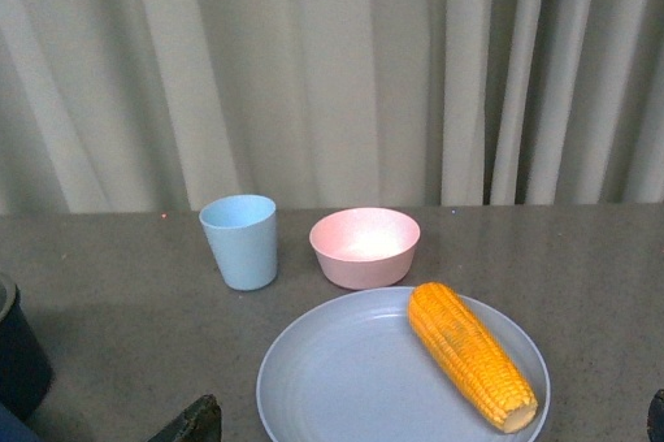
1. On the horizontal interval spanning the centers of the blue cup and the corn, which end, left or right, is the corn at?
right
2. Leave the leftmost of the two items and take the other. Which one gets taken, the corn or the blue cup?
the corn
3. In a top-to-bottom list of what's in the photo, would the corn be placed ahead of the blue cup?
no
